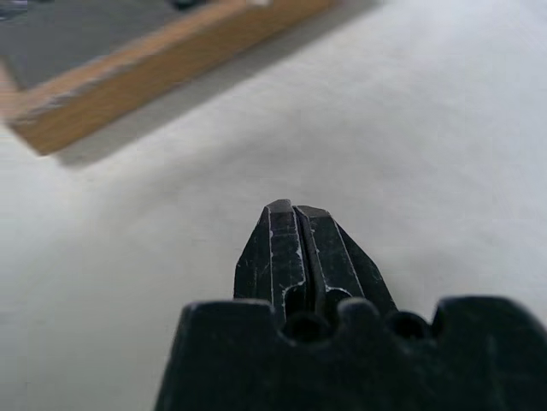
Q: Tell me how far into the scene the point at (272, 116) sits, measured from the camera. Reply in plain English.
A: It's roughly 144 mm from the lens.
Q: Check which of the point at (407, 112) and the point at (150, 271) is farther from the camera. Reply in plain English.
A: It's the point at (407, 112).
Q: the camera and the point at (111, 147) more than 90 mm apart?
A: yes
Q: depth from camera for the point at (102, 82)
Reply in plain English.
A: Approximately 119 mm.
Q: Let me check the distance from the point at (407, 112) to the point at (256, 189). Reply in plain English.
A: That's roughly 75 mm.
